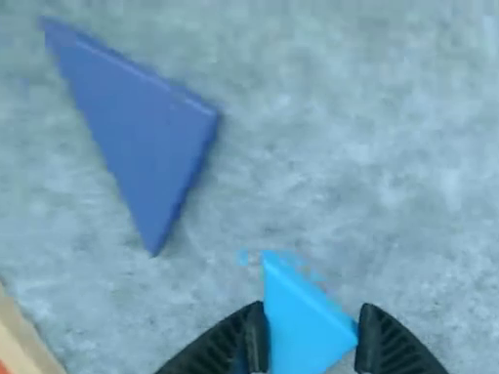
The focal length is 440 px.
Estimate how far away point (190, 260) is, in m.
0.136
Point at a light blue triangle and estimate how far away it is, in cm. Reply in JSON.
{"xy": [311, 332], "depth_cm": 12.4}
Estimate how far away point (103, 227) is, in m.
0.134
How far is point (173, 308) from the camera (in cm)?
14.2
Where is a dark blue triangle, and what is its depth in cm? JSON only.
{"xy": [152, 129], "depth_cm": 11.3}
